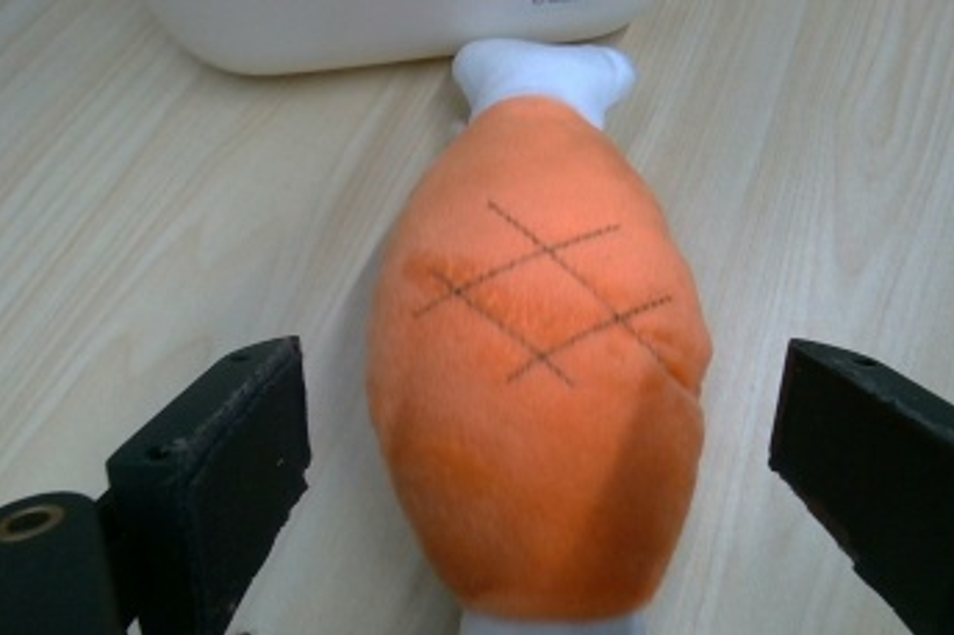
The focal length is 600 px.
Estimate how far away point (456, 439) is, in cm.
12.0
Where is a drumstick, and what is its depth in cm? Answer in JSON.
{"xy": [539, 361], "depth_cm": 12.2}
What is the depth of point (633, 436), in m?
0.12
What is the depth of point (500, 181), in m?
0.14
